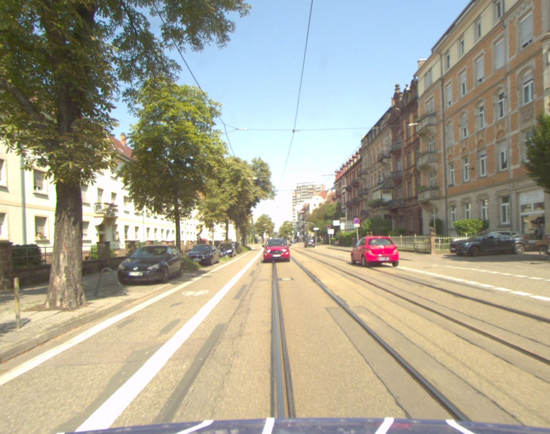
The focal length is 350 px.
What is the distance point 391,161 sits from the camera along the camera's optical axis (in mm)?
50374

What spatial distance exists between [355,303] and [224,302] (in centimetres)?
337

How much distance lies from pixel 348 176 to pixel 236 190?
47569 millimetres

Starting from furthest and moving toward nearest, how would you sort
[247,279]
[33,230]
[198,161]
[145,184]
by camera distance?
[33,230] > [198,161] > [145,184] > [247,279]

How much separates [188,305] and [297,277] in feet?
19.7

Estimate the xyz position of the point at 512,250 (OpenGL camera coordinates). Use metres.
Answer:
(14.45, -2.08, -21.47)

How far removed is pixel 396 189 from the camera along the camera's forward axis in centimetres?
4874

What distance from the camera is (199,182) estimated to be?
18.7 m

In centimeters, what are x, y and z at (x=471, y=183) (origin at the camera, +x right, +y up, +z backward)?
(1679, 280, -3054)

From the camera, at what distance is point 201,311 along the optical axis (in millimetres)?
8193

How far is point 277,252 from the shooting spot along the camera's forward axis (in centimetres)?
2359

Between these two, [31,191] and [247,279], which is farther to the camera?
[31,191]

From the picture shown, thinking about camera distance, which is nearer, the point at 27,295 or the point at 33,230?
the point at 27,295

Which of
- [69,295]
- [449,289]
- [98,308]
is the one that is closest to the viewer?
[69,295]

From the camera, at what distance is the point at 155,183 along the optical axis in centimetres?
1698

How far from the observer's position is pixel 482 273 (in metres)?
13.5

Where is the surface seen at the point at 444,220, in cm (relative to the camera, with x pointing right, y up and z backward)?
(1674, -40, -3498)

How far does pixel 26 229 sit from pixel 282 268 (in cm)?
1584

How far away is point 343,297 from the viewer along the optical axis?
9257mm

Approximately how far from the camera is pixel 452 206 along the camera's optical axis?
3417 cm

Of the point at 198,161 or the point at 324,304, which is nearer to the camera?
the point at 324,304

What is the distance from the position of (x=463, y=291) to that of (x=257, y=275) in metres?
8.95

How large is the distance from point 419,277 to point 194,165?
13.2 meters
